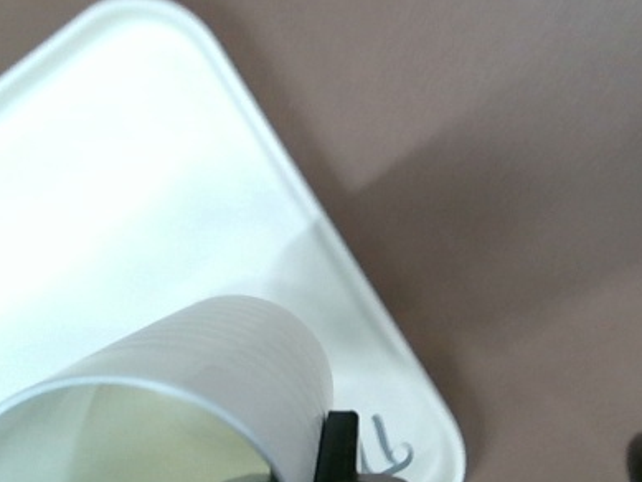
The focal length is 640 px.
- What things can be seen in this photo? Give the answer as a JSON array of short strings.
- ["white tray", "white cup-like cylinder", "black gripper part", "small grey curved object", "brown surface"]
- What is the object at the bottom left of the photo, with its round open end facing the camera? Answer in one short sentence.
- It is a white, hollow cylinder that looks like a cup.
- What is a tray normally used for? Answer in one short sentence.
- A tray is normally used for holding or carrying things.
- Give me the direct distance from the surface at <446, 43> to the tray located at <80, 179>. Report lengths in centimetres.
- About 14.4 cm
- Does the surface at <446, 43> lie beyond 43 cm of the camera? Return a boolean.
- False
